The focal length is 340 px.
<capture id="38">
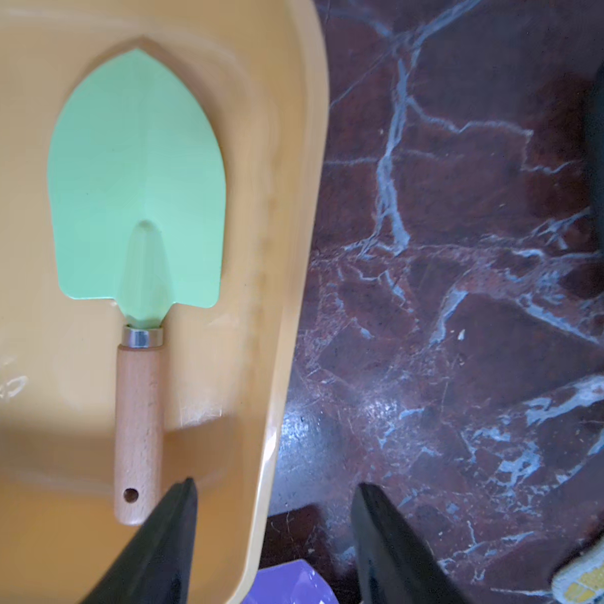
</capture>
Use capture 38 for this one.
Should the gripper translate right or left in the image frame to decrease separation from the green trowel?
Left.
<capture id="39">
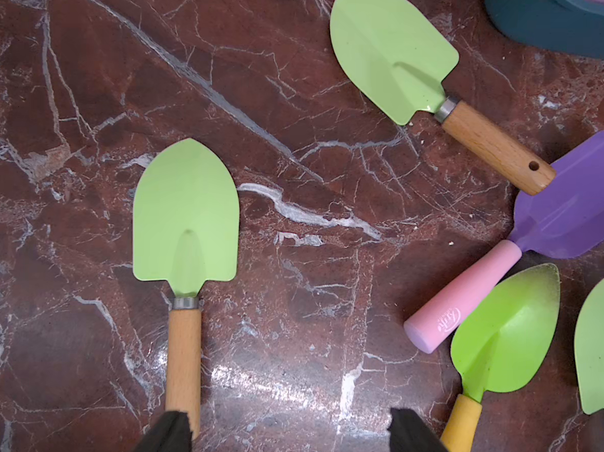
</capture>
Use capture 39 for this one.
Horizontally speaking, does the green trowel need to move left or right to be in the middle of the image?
Left.
